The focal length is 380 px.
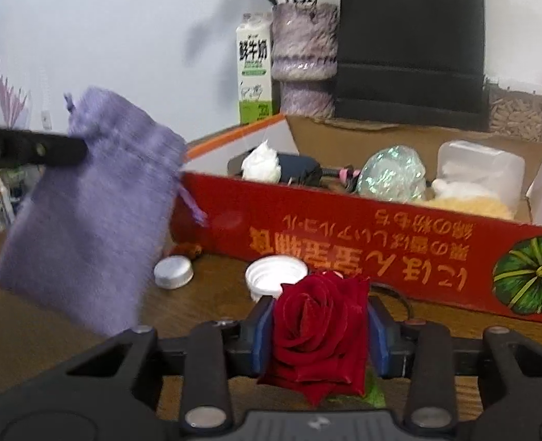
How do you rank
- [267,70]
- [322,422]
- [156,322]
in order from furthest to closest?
[267,70] → [156,322] → [322,422]

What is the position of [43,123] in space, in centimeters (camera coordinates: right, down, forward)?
(-105.8, -42.9, 149.5)

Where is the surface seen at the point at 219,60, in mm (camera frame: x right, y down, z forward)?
(-136, -393, 892)

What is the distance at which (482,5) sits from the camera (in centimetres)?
45.3

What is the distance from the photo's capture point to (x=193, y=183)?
290 millimetres

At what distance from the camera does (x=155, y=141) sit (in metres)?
0.246

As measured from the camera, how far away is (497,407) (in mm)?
51

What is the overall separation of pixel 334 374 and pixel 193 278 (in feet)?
0.623

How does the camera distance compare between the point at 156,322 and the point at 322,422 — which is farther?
the point at 156,322

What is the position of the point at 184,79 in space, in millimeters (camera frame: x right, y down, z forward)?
(-243, -375, 975)

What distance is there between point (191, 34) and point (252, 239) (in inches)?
32.15

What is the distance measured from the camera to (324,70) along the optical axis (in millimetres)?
657

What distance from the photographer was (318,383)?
120 millimetres

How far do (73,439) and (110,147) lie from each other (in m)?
0.204

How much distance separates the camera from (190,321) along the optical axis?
24.4cm

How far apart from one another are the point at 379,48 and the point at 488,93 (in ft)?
0.652

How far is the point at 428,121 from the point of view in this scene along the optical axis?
1.906 feet

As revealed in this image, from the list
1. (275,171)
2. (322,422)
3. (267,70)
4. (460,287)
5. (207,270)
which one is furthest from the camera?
(267,70)

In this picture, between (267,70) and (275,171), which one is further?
(267,70)

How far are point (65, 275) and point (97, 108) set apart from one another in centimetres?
10.2

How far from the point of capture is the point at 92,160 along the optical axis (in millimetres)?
216

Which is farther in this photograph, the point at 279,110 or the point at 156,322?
the point at 279,110

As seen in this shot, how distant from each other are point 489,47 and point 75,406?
0.753 meters
